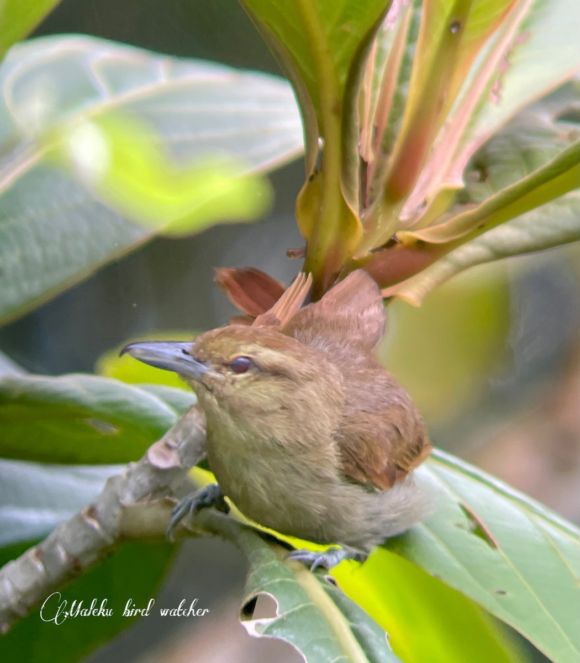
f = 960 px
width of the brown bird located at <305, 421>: 5.7 cm
